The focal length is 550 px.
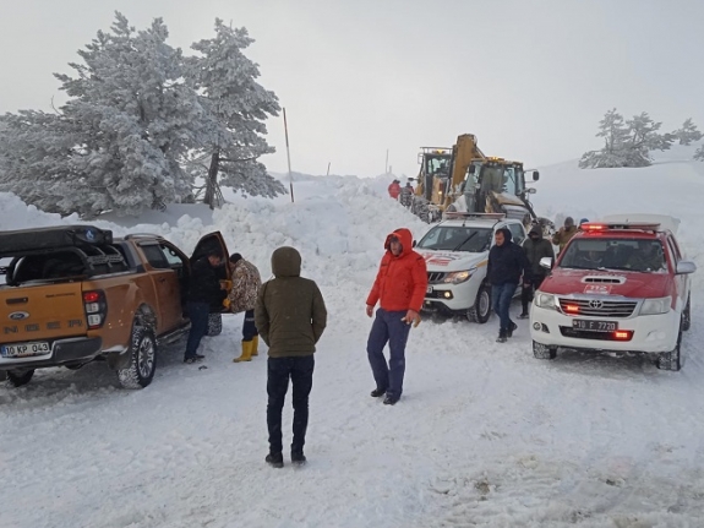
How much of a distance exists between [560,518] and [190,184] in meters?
21.1

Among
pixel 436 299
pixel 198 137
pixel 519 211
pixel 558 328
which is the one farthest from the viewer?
pixel 198 137

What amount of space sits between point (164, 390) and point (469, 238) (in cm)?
647

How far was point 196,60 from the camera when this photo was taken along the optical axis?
89.5 feet

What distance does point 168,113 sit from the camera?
22296 millimetres

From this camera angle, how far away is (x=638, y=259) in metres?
7.90

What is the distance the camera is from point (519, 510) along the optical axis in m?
3.77

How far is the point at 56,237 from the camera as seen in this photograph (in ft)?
20.9

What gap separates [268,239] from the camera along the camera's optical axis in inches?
614

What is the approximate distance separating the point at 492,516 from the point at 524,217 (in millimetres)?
13285

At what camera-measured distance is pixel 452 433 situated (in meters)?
5.21

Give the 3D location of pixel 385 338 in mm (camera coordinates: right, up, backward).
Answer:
(373, -833, -6138)

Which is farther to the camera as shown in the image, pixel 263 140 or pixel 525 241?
pixel 263 140

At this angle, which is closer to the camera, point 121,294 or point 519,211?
point 121,294

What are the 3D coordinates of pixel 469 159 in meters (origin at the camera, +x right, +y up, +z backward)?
(4.33, 3.83, -20.11)

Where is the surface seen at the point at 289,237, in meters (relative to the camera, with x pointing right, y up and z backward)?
(-1.84, 0.80, -16.50)

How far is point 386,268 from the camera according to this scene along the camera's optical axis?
6.21 meters

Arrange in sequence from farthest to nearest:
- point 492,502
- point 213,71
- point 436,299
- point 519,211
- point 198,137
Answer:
1. point 213,71
2. point 198,137
3. point 519,211
4. point 436,299
5. point 492,502

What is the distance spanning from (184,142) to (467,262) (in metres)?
16.4

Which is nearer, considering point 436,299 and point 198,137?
point 436,299

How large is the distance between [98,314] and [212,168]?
21728mm

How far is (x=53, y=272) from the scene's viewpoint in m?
7.27

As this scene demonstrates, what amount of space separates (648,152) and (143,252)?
5732cm
